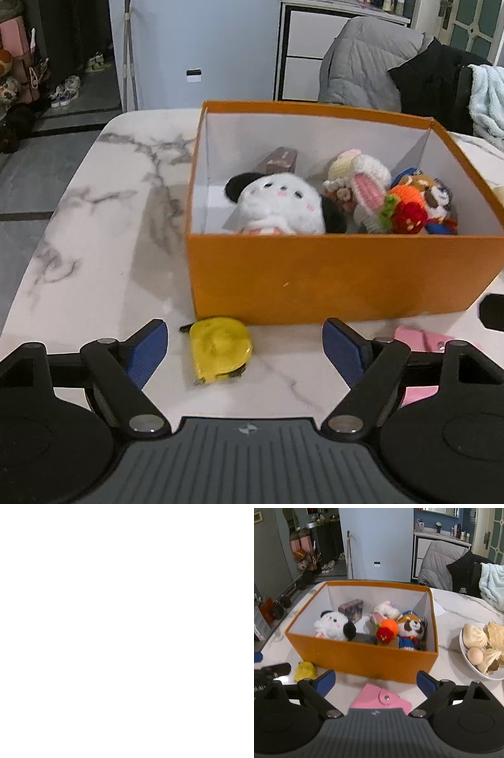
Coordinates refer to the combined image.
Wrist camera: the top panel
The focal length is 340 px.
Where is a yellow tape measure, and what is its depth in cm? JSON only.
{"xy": [220, 347], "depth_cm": 25.0}
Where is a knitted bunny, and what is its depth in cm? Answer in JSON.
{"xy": [366, 181], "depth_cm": 31.4}
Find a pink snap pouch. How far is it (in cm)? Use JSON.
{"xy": [422, 340], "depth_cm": 25.2}
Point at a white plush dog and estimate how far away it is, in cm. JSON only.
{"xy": [279, 208], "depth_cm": 27.7}
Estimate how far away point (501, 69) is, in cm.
53.5
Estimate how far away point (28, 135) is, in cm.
183.7
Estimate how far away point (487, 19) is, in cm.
92.3
